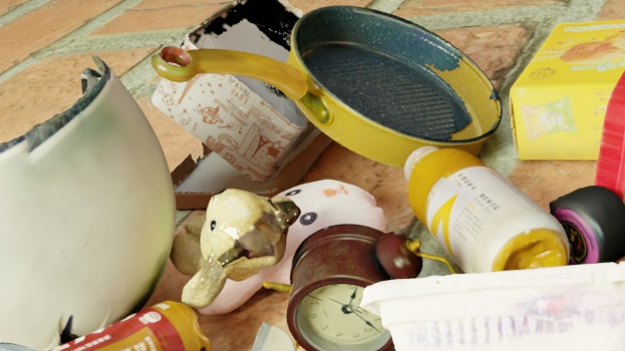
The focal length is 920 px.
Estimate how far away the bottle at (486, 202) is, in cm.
66.7
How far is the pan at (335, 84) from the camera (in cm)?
75.0
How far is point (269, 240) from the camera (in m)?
0.680
